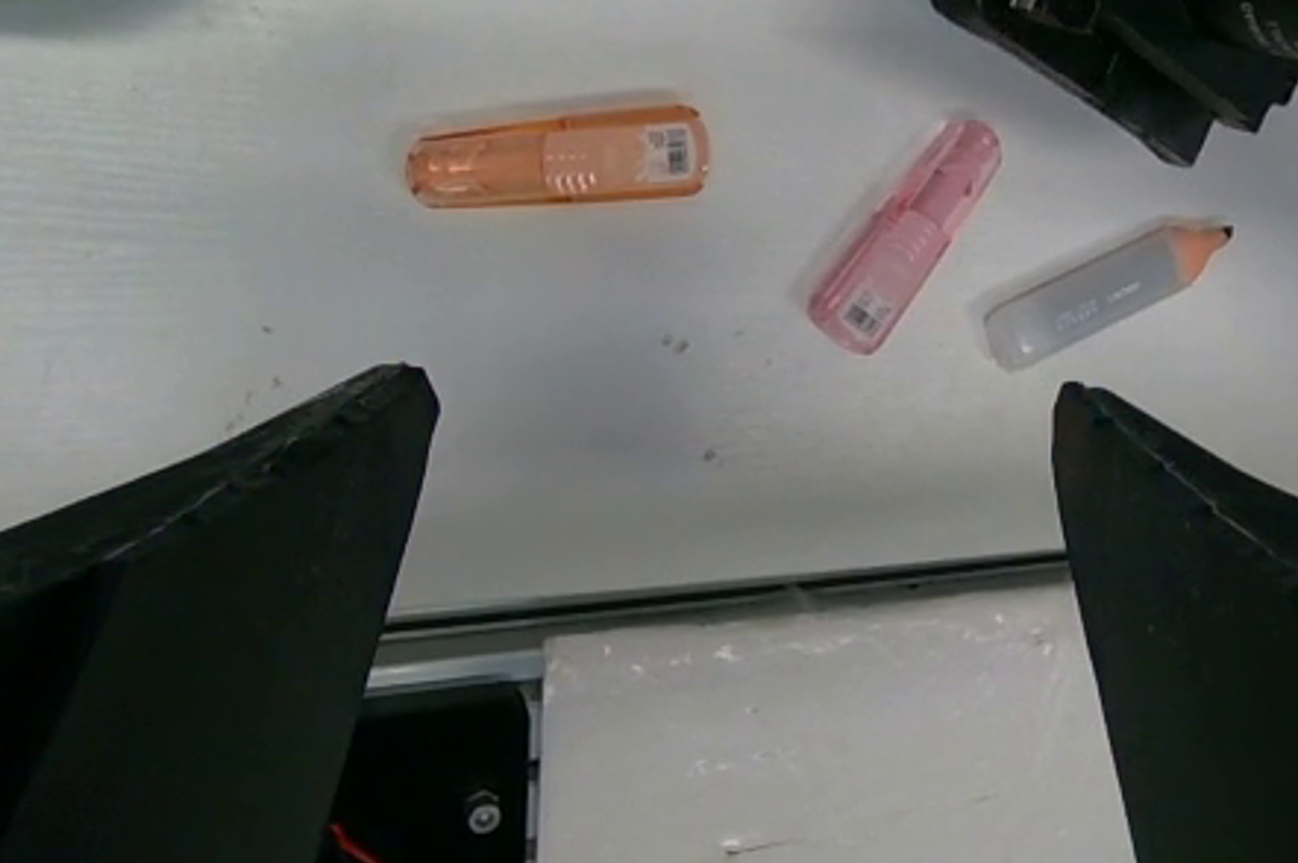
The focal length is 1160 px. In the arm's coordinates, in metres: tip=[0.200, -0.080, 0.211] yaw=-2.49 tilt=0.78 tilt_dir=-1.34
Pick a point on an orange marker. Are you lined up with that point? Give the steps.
Orange marker: pixel (615, 157)
Where the gripper would land if lowered straight down: (508, 208)
Offset right in the picture ≈ 0.030 m
Offset up in the picture ≈ 0.014 m
Picture right, in the arm's axes = (cos(yaw), sin(yaw)) = (cos(-2.49), sin(-2.49)) = (-0.795, -0.606)
Picture up, in the arm's axes = (-sin(yaw), cos(yaw)) = (0.606, -0.795)
Move = offset right × picture right + offset up × picture up = 0.030 × (-0.795, -0.606) + 0.014 × (0.606, -0.795) = (-0.015, -0.029) m
Goal = tip + move = (0.200, -0.080) + (-0.015, -0.029) = (0.185, -0.109) m
Distance to move = √((-0.015)² + (-0.029)²) = 0.033 m
Lined up (within 0.02 m)? 0.033 ≥ 0.02, so no
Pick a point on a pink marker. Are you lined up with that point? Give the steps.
Pink marker: pixel (882, 274)
Where the gripper would land if lowered straight down: (508, 208)
Offset right in the picture ≈ 0.116 m
Offset up in the picture ≈ -0.026 m
Picture right, in the arm's axes = (cos(yaw), sin(yaw)) = (cos(-2.49), sin(-2.49)) = (-0.795, -0.606)
Picture up, in the arm's axes = (-sin(yaw), cos(yaw)) = (0.606, -0.795)
Move = offset right × picture right + offset up × picture up = 0.116 × (-0.795, -0.606) + (-0.026) × (0.606, -0.795) = (-0.108, -0.050) m
Goal = tip + move = (0.200, -0.080) + (-0.108, -0.050) = (0.092, -0.130) m
Distance to move = √((-0.108)² + (-0.050)²) = 0.119 m
Lined up (within 0.02 m)? 0.119 ≥ 0.02, so no
